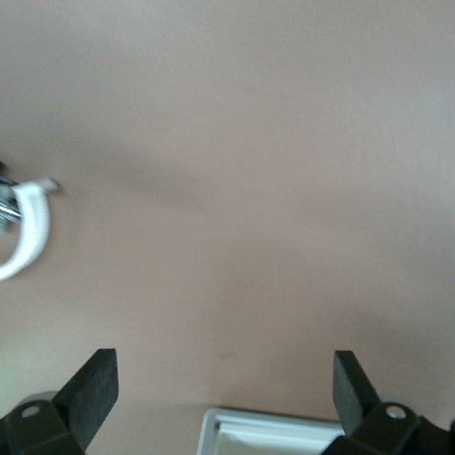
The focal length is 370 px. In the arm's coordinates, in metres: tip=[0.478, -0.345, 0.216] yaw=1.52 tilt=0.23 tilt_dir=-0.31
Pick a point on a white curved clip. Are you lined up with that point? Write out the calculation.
White curved clip: pixel (29, 193)
Going straight down, the gripper lands at: (251, 225)
Error right in the image ≈ -0.215 m
Error up in the image ≈ 0.038 m
Image right, in the arm's axes = (cos(yaw), sin(yaw)) = (cos(1.52), sin(1.52)) = (0.051, 0.999)
Image up, in the arm's axes = (-sin(yaw), cos(yaw)) = (-0.999, 0.051)
Move = error right × image right + error up × image up = -0.215 × (0.051, 0.999) + 0.038 × (-0.999, 0.051) = (-0.049, -0.213) m
New position = tip + move = (0.478, -0.345) + (-0.049, -0.213) = (0.429, -0.558) m
Distance to move = √((-0.049)² + (-0.213)²) = 0.219 m
Lined up (within 0.02 m)? 0.219 ≥ 0.02, so no
